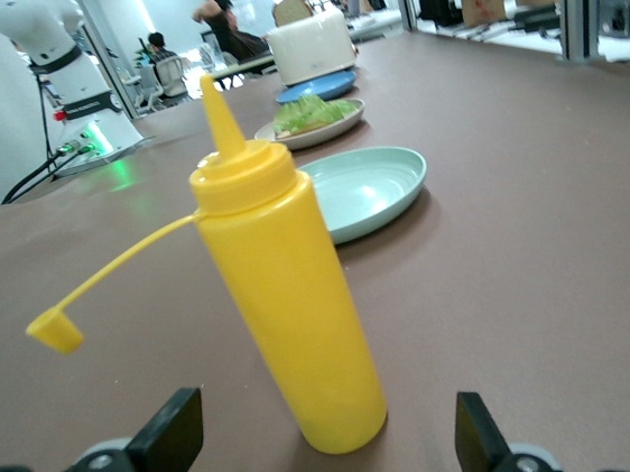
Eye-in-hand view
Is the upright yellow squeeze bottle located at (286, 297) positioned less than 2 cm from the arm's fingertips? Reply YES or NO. NO.
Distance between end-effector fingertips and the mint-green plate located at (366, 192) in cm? ~32.2 cm.
